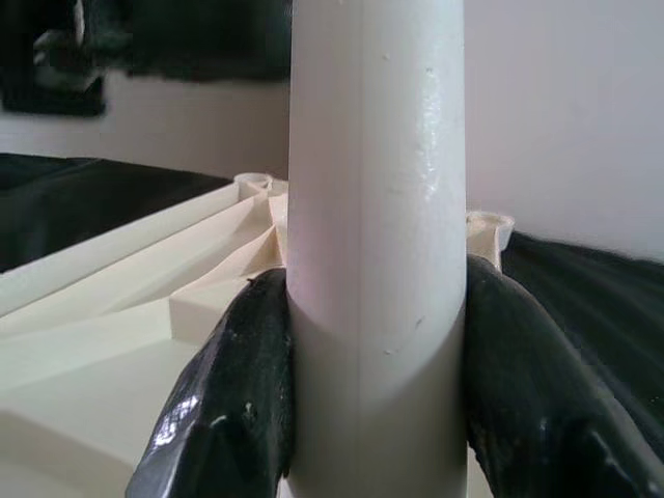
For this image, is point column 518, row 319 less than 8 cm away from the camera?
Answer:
Yep.
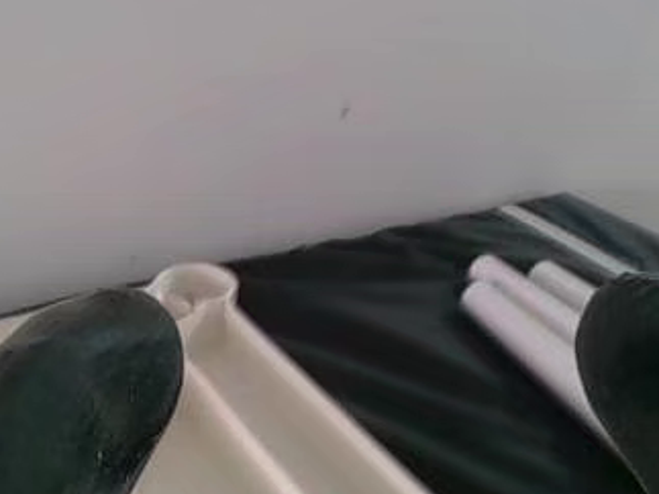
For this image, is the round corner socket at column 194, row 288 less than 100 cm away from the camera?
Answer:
Yep.
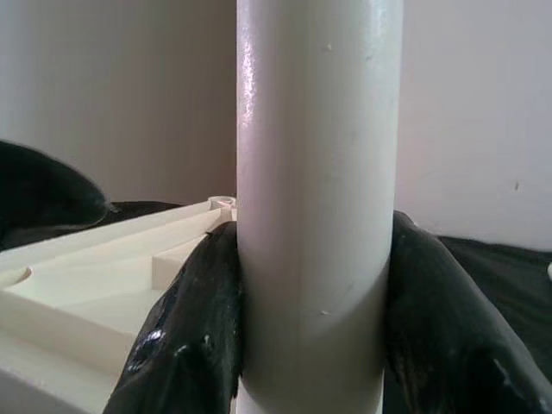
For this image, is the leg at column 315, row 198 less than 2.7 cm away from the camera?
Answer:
Nope.
